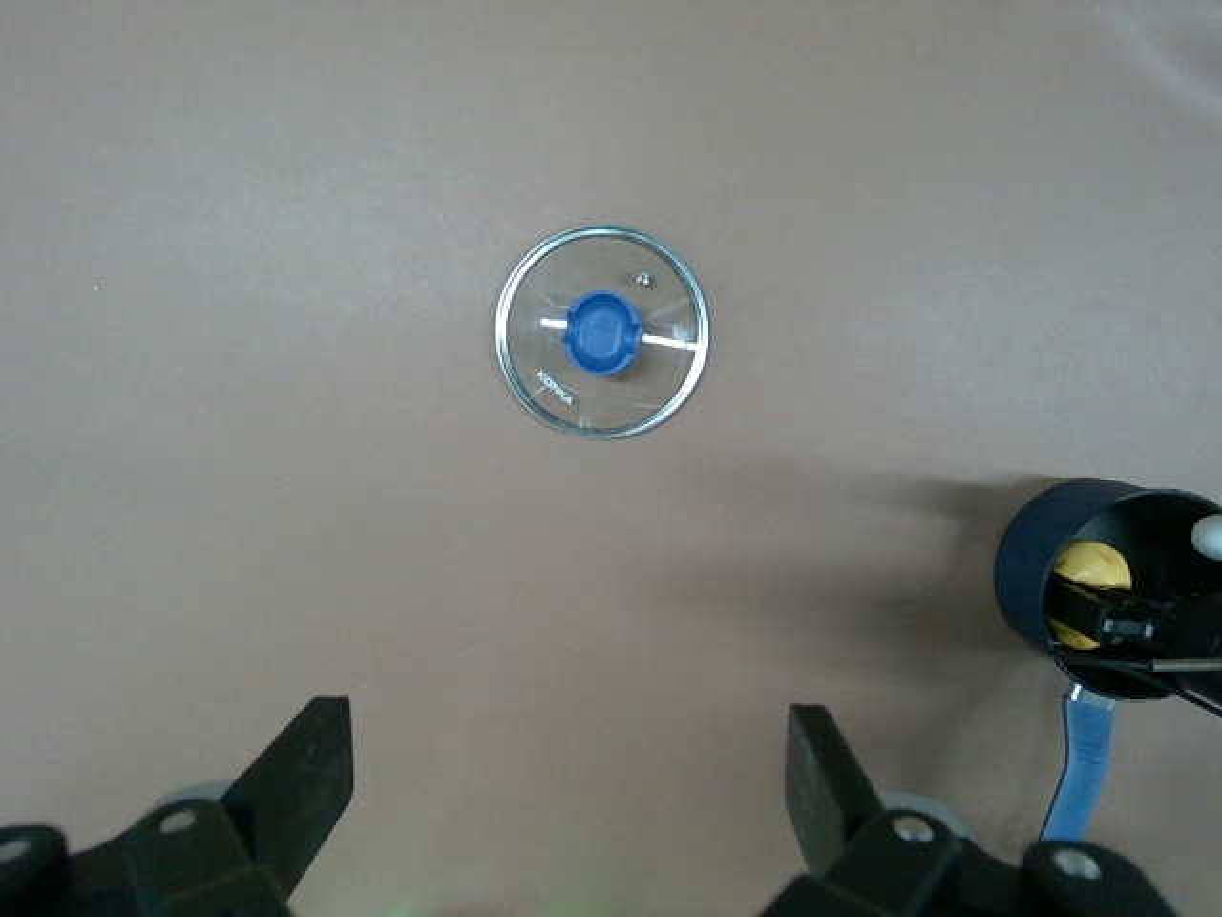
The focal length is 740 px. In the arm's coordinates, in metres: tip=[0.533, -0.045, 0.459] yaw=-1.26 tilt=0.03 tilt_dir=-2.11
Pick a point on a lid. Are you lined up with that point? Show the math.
Lid: pixel (600, 314)
Going straight down, the gripper lands at: (593, 479)
Gap right in the picture ≈ 0.008 m
Gap up in the picture ≈ 0.131 m
Picture right, in the arm's axes = (cos(yaw), sin(yaw)) = (cos(-1.26), sin(-1.26)) = (0.306, -0.952)
Picture up, in the arm's axes = (-sin(yaw), cos(yaw)) = (0.952, 0.306)
Move = gap right × picture right + gap up × picture up = 0.008 × (0.306, -0.952) + 0.131 × (0.952, 0.306) = (0.127, 0.032) m
New position = tip + move = (0.533, -0.045) + (0.127, 0.032) = (0.660, -0.013) m
Length of the move = √(0.127² + 0.032²) = 0.131 m
Lined up (within 0.02 m)? 0.131 ≥ 0.02, so no
